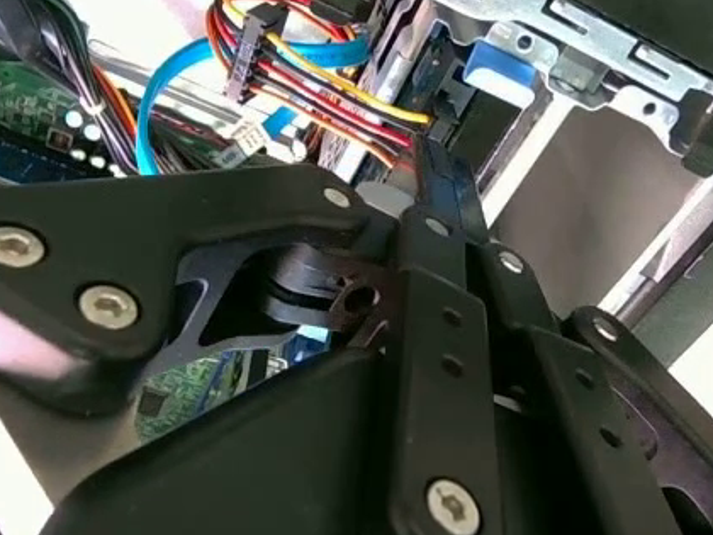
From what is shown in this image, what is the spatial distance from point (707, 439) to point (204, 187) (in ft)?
0.273

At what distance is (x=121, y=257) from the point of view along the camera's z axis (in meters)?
0.079

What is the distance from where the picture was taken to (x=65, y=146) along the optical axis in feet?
1.032

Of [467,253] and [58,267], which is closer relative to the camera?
[58,267]

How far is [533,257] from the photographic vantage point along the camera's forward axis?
277mm

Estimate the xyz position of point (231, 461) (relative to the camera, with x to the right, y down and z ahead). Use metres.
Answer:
(-0.012, 0.019, 0.068)

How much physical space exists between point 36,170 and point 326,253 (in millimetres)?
248

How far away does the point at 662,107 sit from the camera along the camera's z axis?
0.156 meters

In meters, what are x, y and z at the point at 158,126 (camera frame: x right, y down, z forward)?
(-0.082, -0.059, 0.278)

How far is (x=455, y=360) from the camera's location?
0.279 ft

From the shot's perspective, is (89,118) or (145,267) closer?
(145,267)

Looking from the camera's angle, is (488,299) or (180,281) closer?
(180,281)

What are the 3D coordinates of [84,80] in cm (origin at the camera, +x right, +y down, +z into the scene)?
(-9.8, -6.7, 24.1)

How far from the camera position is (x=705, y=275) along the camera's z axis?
0.166 meters

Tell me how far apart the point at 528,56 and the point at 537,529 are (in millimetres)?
109

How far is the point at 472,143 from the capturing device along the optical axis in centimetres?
16.9

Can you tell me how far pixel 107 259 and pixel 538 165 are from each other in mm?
255

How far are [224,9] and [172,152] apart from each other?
4.41 inches

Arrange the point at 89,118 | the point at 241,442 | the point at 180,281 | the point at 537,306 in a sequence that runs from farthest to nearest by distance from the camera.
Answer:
the point at 89,118
the point at 537,306
the point at 180,281
the point at 241,442

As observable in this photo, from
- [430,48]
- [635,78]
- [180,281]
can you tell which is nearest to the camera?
[180,281]

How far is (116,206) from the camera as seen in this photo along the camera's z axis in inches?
3.37

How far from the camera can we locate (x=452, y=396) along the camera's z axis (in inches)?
3.11

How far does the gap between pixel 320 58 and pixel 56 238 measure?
12.9 cm
